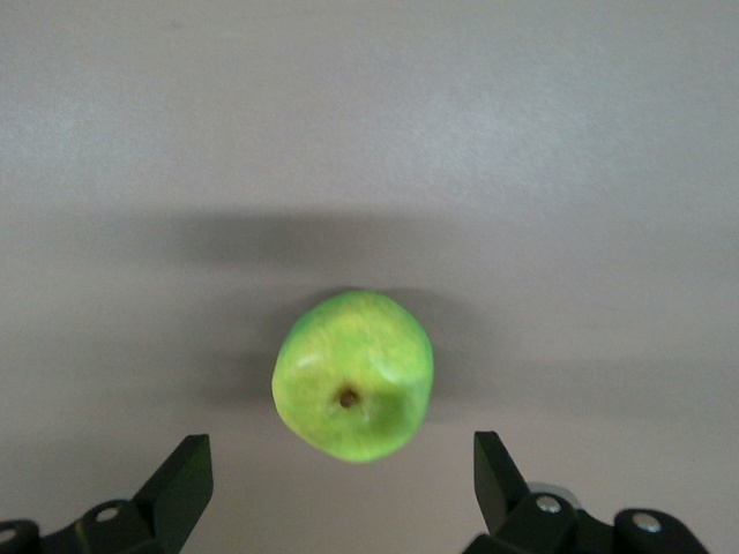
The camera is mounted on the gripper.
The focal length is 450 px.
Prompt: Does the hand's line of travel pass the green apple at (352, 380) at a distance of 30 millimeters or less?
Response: Yes.

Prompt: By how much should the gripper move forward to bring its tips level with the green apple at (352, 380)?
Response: 33 millimeters.

